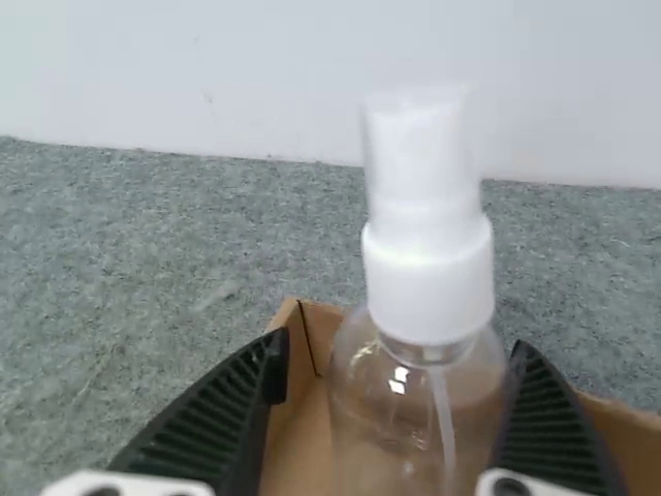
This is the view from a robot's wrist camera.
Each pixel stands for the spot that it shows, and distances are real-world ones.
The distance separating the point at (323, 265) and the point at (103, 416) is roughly 124 millimetres.
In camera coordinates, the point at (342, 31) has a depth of 254 millimetres.
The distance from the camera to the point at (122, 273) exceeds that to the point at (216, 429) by 162 millimetres.
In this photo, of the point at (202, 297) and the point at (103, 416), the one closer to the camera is the point at (103, 416).
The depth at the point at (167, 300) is 240 millimetres.
